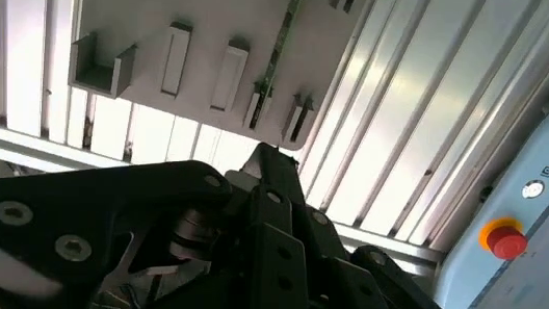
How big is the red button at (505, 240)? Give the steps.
Real span: about 2.9 cm
Opposite edges: (497, 228), (517, 256)
Span in pixels = sqrt((517 - 497)^2 + (256 - 228)^2) = 34 px
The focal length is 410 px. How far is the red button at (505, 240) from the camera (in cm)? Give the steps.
Distance = focal length * real span / span in pixels = 410 * 2.9 / 34 = 35.0 cm
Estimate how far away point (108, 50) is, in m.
0.336
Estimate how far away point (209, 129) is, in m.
0.376
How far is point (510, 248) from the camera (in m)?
0.354
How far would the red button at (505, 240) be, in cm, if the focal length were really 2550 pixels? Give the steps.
Distance = focal length * real span / span in pixels = 2550 * 2.9 / 34 = 217.5 cm
